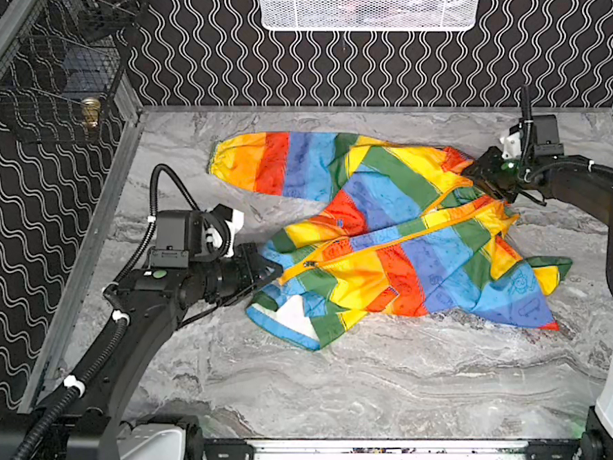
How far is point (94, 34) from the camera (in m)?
0.933
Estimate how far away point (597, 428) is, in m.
0.683
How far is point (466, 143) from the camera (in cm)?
116.3
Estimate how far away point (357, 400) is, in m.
0.822
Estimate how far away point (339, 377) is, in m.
0.844
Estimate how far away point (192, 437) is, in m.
0.672
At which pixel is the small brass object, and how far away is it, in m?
(90, 105), 0.823 m
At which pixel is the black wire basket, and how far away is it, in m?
(56, 79), 0.955 m
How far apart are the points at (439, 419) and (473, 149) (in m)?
0.568
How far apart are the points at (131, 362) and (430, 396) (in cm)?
50.2
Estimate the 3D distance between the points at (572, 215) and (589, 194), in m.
0.397
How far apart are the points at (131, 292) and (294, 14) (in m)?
0.540
